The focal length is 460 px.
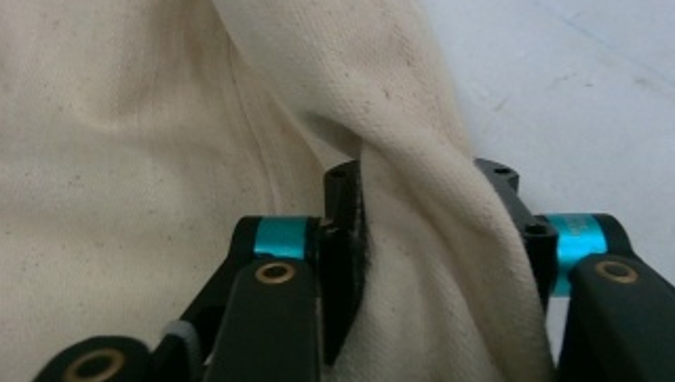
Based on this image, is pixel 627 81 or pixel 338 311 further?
pixel 627 81

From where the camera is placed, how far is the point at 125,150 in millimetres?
132

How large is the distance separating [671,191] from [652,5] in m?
0.062

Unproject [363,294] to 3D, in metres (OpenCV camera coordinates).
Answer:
(0.005, 0.019, 0.085)

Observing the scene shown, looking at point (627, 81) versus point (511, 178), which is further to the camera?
point (627, 81)

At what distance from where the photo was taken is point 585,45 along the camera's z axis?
13.1cm

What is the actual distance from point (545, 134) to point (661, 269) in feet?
0.145

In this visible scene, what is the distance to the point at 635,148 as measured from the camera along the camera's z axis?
118mm

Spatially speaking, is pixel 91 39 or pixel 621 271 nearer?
pixel 621 271

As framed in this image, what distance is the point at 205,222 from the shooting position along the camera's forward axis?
116 millimetres

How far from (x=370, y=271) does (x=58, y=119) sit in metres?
0.111

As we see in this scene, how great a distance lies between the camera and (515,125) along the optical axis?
12.5 centimetres

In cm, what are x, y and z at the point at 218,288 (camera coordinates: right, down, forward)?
(-1.9, 1.6, 7.6)

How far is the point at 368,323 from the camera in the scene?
83mm

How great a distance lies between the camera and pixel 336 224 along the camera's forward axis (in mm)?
84

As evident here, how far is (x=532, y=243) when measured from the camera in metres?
0.075

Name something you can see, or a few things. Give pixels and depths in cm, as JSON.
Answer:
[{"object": "cloth", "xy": [418, 119], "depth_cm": 9.1}]

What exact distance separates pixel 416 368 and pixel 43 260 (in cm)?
9.8
